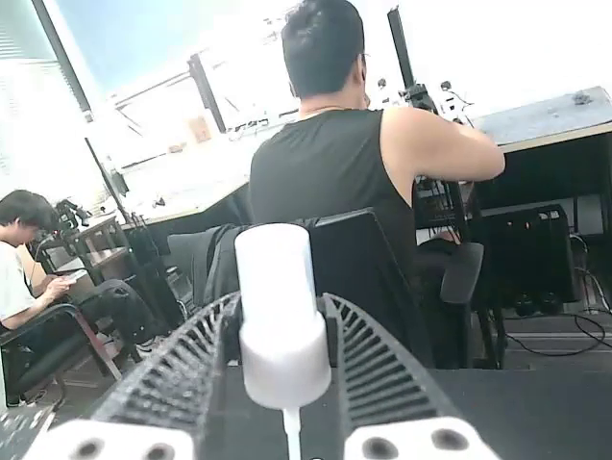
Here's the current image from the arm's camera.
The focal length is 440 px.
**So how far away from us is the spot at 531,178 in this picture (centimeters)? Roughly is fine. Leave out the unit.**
159

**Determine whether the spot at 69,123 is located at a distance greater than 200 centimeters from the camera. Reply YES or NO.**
YES.

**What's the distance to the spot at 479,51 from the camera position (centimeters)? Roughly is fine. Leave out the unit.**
173

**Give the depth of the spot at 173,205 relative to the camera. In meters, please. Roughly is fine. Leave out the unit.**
2.33

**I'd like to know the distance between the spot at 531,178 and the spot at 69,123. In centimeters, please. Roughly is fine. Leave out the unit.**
301

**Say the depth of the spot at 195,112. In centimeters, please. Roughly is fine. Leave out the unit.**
274

